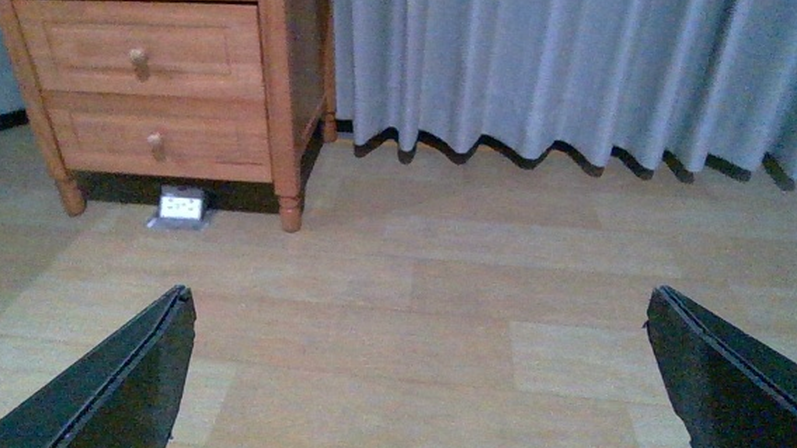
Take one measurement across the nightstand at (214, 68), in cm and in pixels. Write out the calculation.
Actual size ≈ 53.9 cm
Endpoints: (13, 67), (333, 69)
Size in pixels = √((333 − 13)² + (69 − 67)²) = 320 px
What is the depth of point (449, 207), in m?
1.097
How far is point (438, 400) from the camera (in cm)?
71.9
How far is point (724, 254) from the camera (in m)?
0.976
